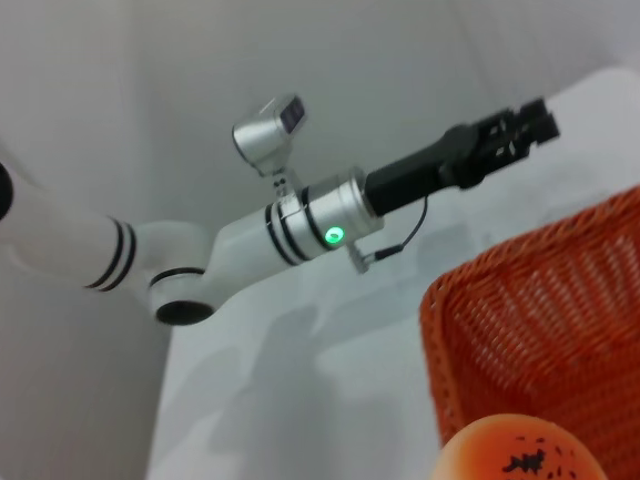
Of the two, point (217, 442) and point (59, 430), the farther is point (59, 430).
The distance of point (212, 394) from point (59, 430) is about 286 millimeters.
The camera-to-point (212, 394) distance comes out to 793 millimeters.
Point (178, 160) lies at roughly 950 millimeters from the camera.
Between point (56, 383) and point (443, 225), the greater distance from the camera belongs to point (56, 383).
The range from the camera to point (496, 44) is 858 millimeters.
